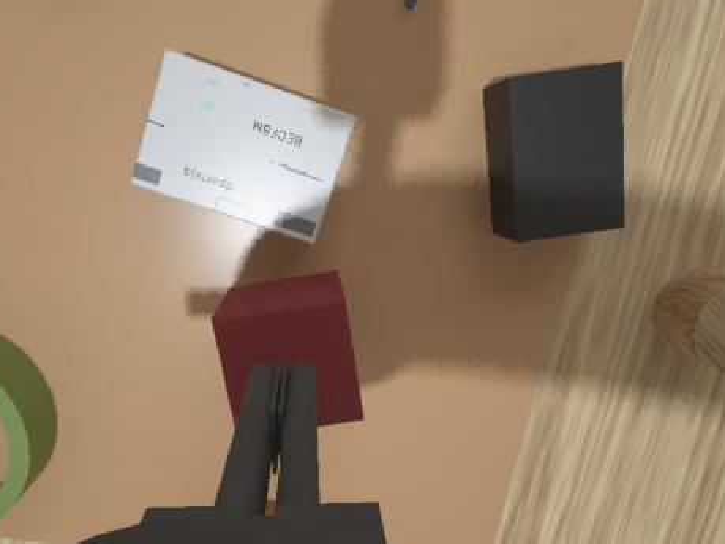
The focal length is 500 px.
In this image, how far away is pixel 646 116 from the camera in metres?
0.221

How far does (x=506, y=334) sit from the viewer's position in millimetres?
235

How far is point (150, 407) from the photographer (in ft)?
0.735

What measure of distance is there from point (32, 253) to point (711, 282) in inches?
11.23

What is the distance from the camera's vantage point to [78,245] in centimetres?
20.6

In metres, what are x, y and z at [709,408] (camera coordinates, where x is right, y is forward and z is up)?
(0.163, 0.254, -0.065)

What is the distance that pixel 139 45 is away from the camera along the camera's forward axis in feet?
0.631

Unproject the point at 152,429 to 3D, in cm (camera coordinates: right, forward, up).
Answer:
(-9.8, 22.6, -7.4)

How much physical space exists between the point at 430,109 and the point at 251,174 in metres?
0.079

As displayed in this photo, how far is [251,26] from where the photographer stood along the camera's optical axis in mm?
196

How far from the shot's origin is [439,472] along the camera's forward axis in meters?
0.247

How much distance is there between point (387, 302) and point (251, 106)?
0.101 m

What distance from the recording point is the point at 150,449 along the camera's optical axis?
0.750 ft

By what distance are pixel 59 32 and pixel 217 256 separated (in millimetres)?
108

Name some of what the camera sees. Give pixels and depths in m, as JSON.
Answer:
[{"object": "cube", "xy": [293, 336], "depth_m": 0.175}, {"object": "cylinder", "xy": [721, 318], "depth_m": 0.215}, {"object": "block", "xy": [556, 152], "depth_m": 0.192}, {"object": "box", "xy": [240, 147], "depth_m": 0.183}]
